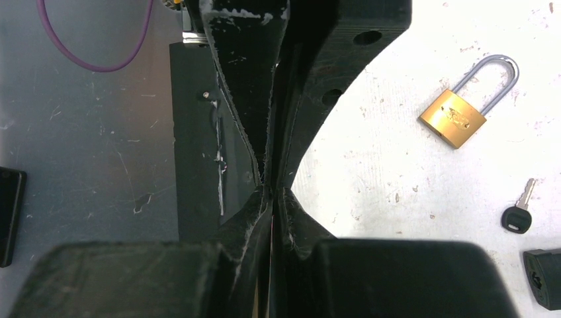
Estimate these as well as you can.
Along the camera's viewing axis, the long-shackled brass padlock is 327 millimetres out.
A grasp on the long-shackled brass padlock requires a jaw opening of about 47 millimetres.
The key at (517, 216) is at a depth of 317 millimetres.
